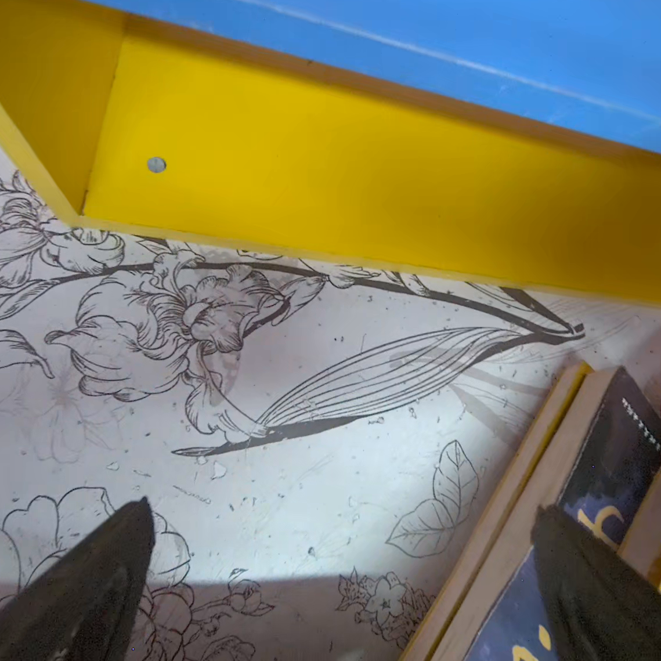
Prompt: Figure out whether the yellow base strip @ <408, 194> lies left or right of the hand.
Response: right

Prompt: For the gripper to line up with the yellow base strip @ <408, 194>, what vertical move in the tool frame is needed?
Response: up: 3.3 cm

Prompt: By how much should the gripper move forward to bring its tips level with the dark-blue paperback @ <607, 447>?
Response: 9.2 cm

Prompt: How far should you strafe to line up with the dark-blue paperback @ <607, 447>?
Response: right: 14.5 cm

